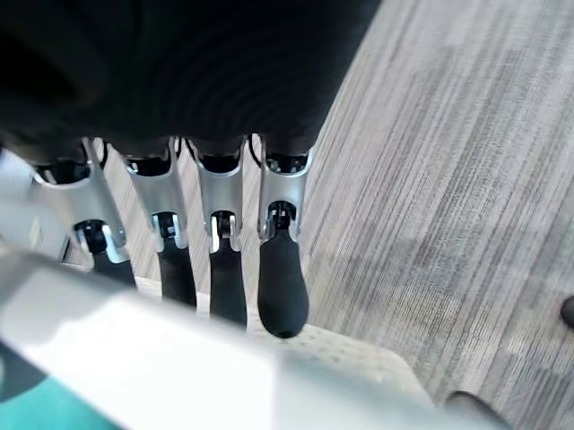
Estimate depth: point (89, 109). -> 2.5 inches.
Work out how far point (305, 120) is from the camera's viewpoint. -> 3.4 inches.
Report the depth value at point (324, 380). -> 2.8 inches.
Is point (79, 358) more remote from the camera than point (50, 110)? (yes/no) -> Yes.
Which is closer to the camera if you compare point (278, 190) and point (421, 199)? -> Point (278, 190).
